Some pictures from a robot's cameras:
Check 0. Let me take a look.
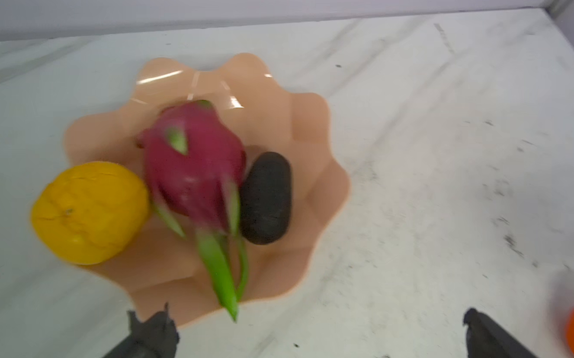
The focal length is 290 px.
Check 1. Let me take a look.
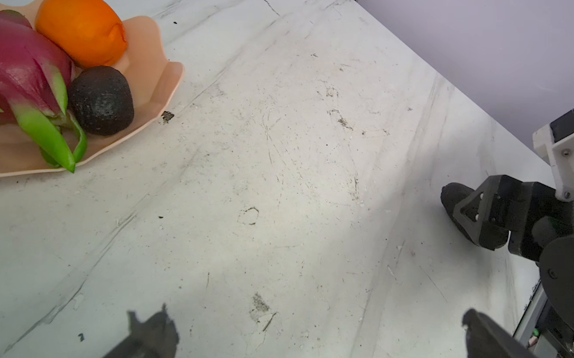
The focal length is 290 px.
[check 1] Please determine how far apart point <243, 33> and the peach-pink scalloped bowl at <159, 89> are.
As the crow flies, point <243, 33> to the peach-pink scalloped bowl at <159, 89> is 24.6 cm.
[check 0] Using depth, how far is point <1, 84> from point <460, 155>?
Between point <1, 84> and point <460, 155>, the distance is 56.5 cm.
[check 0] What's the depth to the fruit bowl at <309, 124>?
The fruit bowl at <309, 124> appears at a camera distance of 31.9 cm.
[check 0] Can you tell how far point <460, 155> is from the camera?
The distance between the lens and point <460, 155> is 37.7 cm.
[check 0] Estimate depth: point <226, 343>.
The range from the camera to point <226, 343> is 28.2 cm.
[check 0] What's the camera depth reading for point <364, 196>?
The camera sees point <364, 196> at a depth of 34.5 cm.
